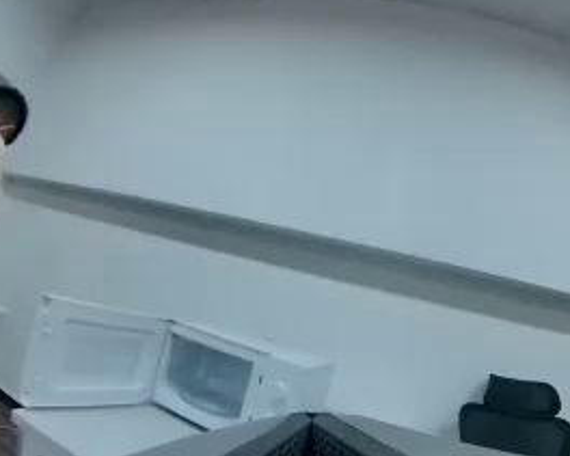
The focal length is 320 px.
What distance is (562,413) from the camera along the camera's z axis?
1042 mm

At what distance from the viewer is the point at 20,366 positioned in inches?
67.58

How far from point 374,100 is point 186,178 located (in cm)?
104.0

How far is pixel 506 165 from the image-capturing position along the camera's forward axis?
52.86 inches

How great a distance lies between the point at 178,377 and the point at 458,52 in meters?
2.065

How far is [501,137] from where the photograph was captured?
4.558ft

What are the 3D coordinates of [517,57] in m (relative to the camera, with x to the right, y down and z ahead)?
(1.308, -1.012, 1.514)

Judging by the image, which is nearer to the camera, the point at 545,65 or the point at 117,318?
the point at 117,318

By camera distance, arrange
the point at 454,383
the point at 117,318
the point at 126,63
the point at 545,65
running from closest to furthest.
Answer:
1. the point at 117,318
2. the point at 454,383
3. the point at 545,65
4. the point at 126,63

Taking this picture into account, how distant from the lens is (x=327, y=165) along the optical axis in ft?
4.984

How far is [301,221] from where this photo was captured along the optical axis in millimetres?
1458

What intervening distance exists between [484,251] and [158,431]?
1.359m

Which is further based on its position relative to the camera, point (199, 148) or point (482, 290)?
point (199, 148)

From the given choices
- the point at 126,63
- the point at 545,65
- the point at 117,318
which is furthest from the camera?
the point at 126,63

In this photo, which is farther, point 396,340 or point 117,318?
point 396,340

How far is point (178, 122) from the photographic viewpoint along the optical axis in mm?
1798

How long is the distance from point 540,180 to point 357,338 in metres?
1.156

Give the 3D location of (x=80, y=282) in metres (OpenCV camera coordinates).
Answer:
(-1.234, 0.309, 1.797)

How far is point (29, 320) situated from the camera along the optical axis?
1.805m

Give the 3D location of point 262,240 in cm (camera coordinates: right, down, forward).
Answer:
(-11.4, 6.4, 162.3)

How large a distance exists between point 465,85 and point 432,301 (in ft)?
3.751

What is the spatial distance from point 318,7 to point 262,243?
5.092 ft

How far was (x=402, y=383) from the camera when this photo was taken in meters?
1.277
